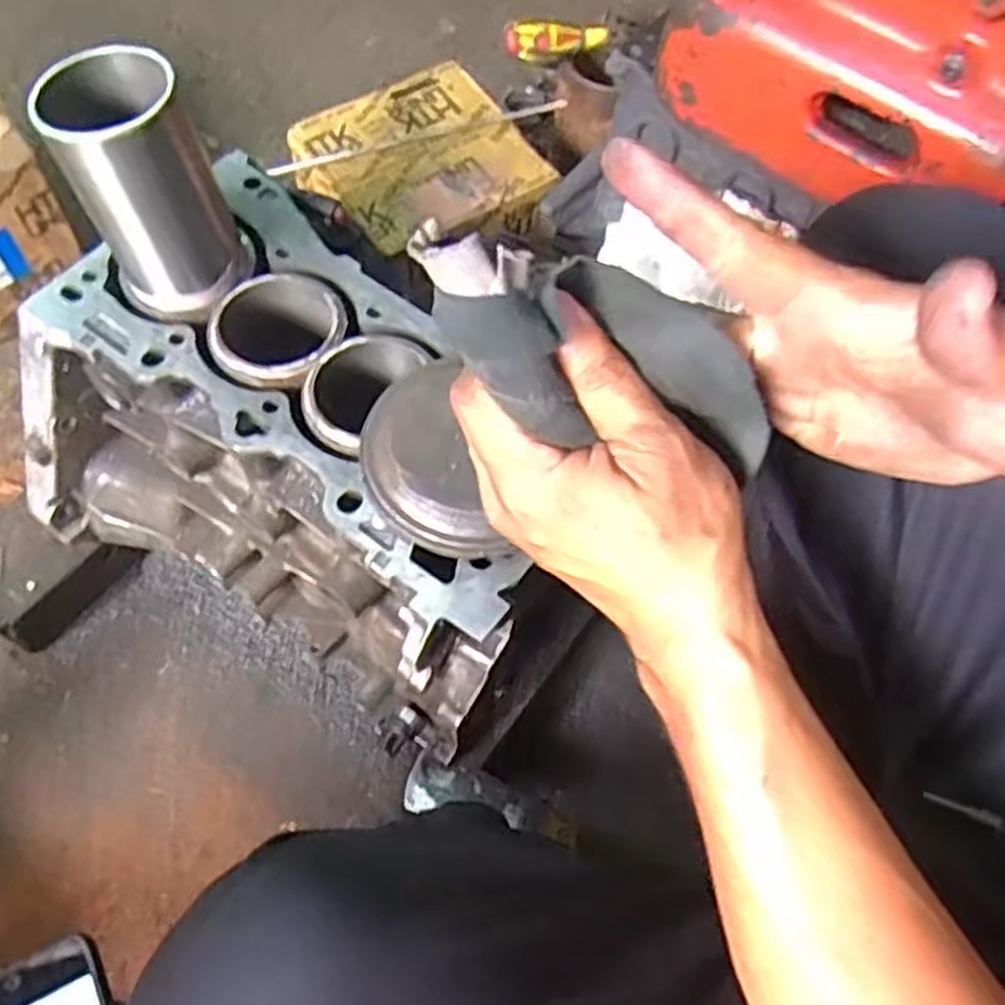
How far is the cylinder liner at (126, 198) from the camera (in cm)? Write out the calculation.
Opposite edges: (60, 59), (205, 322)
Real size ≈ 18.0 cm
Size in the image = √((205 - 60)² + (322 - 59)²) = 300 px
Focal length ≈ 860 px
Depth = focal length · real size / size in the image = 860 · 18.0 / 300 = 51.6 cm
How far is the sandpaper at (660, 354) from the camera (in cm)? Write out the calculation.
Opposite edges: (434, 319), (757, 383)
Real size ≈ 10.7 cm
Size in the image = √((757 - 434)² + (383 - 319)²) = 329 px
Depth = focal length · real size / size in the image = 860 · 10.7 / 329 = 28.0 cm
